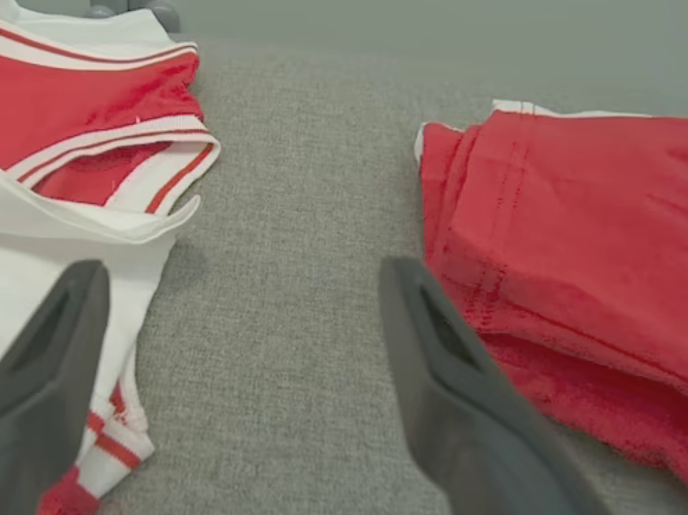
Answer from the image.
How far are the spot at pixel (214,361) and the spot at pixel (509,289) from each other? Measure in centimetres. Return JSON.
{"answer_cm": 8.3}

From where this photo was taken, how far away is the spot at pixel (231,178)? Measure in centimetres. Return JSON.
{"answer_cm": 26.1}

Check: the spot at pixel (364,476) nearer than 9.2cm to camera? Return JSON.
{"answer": false}

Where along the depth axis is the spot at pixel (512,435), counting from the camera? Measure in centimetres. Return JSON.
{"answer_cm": 8.0}

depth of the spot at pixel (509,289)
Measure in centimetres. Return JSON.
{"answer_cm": 19.2}

